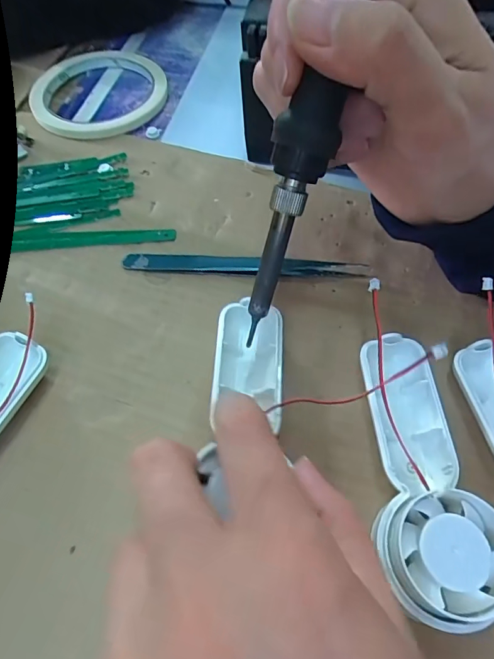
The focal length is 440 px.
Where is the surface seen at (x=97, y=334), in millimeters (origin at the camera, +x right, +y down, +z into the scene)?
(-75, 2, 223)

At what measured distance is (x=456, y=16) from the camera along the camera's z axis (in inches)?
5.43

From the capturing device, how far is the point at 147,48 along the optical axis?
350mm

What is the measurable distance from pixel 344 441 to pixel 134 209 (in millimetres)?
176

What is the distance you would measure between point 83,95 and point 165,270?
0.182m

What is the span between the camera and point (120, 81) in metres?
0.332

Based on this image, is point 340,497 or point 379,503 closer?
point 340,497

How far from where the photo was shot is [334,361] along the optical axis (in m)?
0.218

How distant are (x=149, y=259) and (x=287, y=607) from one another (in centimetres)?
18.7

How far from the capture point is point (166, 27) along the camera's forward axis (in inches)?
14.11

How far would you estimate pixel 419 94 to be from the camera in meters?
0.129

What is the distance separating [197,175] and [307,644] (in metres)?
0.249

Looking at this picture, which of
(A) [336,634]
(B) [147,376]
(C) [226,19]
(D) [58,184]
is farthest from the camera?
(C) [226,19]

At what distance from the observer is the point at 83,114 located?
31.4cm

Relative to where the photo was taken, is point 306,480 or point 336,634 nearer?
point 336,634

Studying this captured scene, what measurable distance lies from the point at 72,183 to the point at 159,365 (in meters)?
0.137

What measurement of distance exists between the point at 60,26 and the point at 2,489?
385 millimetres

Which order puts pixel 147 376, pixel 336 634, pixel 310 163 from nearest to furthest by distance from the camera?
pixel 336 634
pixel 310 163
pixel 147 376

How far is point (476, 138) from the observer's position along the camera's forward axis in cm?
14.3

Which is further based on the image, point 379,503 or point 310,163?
point 379,503

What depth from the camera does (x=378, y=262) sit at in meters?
0.243

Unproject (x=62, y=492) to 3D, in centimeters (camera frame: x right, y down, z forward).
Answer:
(-7.8, 6.9, 18.7)

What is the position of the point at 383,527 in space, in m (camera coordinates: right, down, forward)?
(0.051, 0.075, 0.167)
